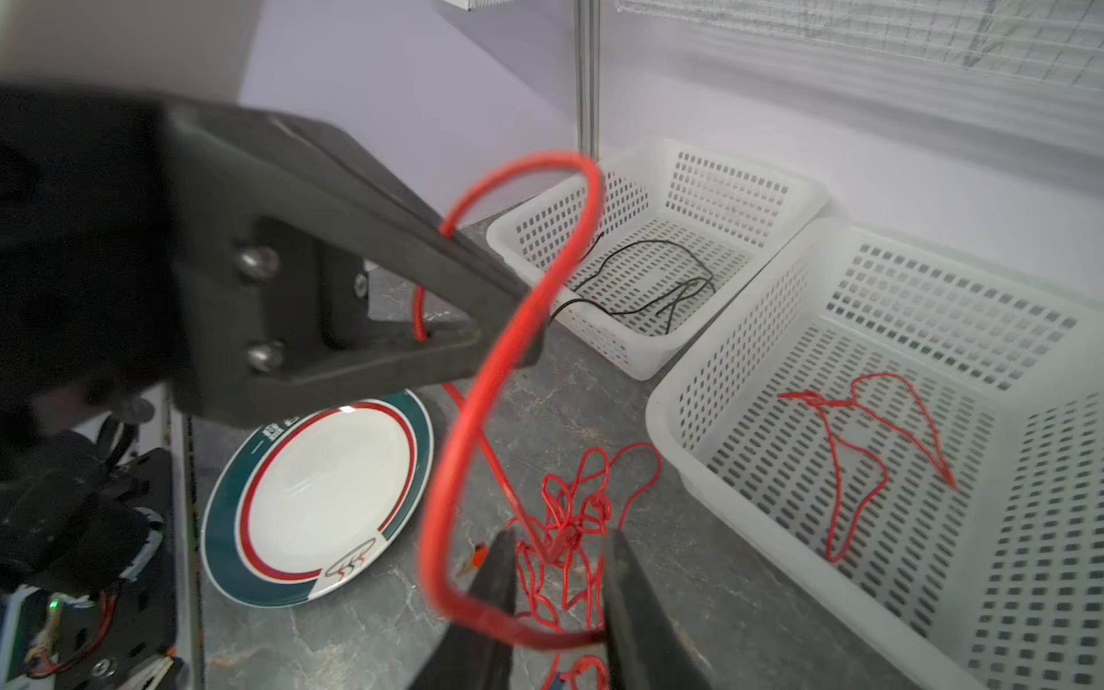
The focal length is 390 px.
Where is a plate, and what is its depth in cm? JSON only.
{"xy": [319, 487], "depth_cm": 36.8}
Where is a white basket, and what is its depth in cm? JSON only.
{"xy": [968, 581], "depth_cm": 28.0}
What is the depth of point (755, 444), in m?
0.36
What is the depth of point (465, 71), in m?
0.59
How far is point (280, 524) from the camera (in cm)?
34.6
